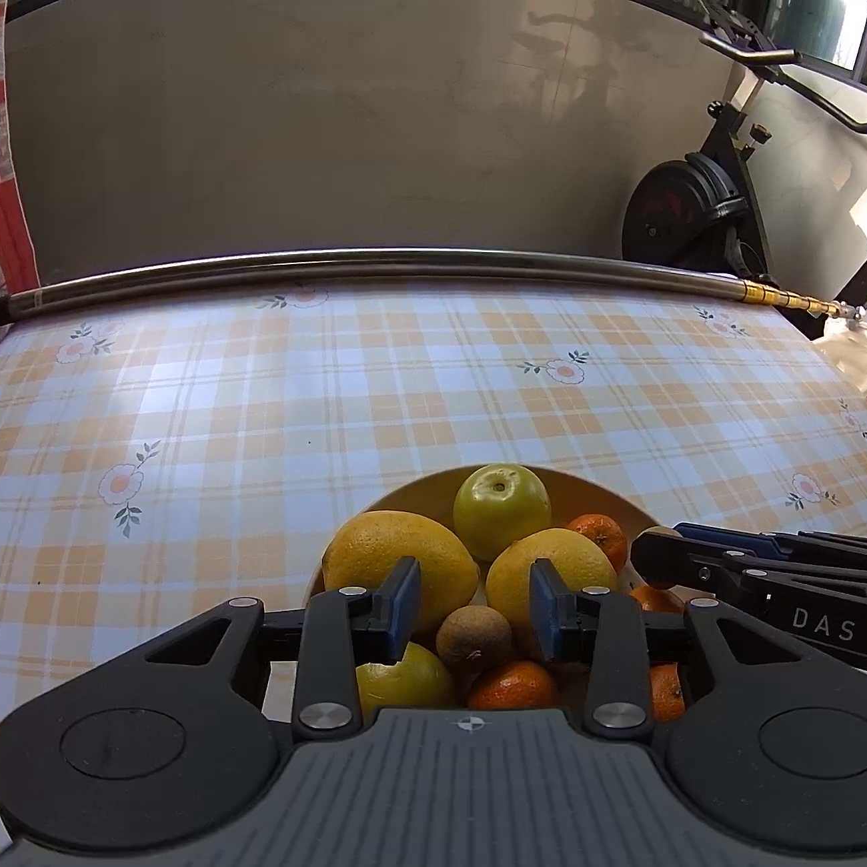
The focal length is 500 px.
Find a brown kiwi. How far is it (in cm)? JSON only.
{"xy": [475, 633], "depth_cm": 17.2}
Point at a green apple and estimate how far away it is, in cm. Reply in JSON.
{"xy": [501, 504], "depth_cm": 22.4}
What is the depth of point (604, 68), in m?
1.103
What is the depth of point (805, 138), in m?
0.959
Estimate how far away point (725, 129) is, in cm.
95.5
